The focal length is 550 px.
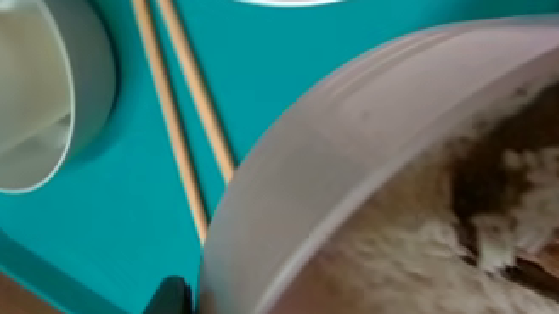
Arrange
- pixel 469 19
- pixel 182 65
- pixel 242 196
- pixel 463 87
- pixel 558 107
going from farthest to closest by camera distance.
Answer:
pixel 182 65
pixel 469 19
pixel 558 107
pixel 242 196
pixel 463 87

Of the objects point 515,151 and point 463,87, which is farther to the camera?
point 515,151

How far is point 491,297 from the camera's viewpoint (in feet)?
0.412

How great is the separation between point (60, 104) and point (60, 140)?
0.067 ft

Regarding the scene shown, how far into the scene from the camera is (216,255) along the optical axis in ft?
0.292

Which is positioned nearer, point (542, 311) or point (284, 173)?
point (284, 173)

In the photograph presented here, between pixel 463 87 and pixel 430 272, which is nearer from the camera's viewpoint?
pixel 463 87

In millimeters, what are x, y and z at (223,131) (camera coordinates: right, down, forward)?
(-27, -12, 263)

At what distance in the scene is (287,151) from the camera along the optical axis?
0.091 meters

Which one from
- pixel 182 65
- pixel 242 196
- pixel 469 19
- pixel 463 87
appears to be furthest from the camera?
pixel 182 65

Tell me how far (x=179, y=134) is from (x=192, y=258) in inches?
2.76

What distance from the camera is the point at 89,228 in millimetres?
320

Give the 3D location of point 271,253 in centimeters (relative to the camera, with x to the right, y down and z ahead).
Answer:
(-0.1, 1.2, 7.2)

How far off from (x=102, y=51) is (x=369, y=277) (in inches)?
7.31

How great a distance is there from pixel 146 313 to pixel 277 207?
2.4cm

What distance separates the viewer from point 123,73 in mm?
274

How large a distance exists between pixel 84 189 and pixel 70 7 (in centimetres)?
11.4

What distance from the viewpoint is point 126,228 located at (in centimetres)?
30.8

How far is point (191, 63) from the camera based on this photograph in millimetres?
254

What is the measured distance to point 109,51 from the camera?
266 mm

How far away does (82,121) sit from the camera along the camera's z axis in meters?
0.246

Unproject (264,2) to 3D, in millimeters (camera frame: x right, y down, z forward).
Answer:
(-6, -60, 213)
